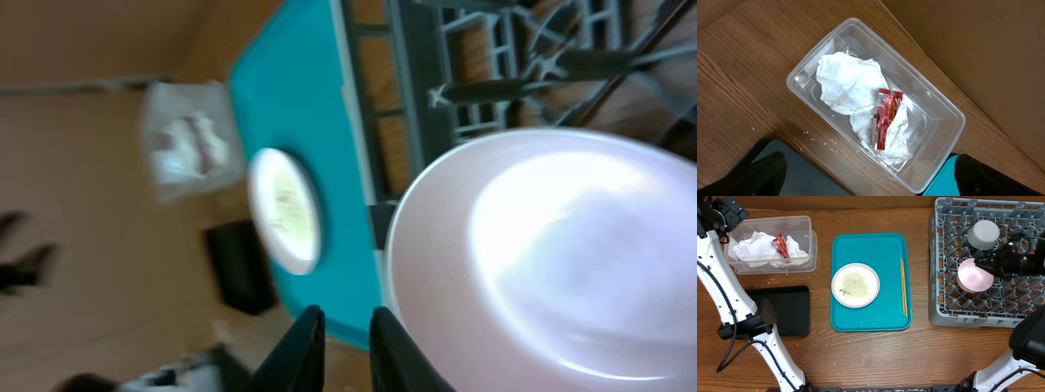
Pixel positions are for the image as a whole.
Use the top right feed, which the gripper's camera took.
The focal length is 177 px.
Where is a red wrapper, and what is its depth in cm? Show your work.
Position in the image: (884, 117)
Opposite edges: (882, 149), (890, 90)
Apparent size = √((890 − 882)² + (149 − 90)²) = 60 px
Physical size ≈ 13.4 cm
Depth = focal length × physical size / apparent size = 177 × 13.4 / 60 = 39.5 cm
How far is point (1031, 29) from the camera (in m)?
0.285
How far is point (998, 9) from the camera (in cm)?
30.0
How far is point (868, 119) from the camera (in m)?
0.396
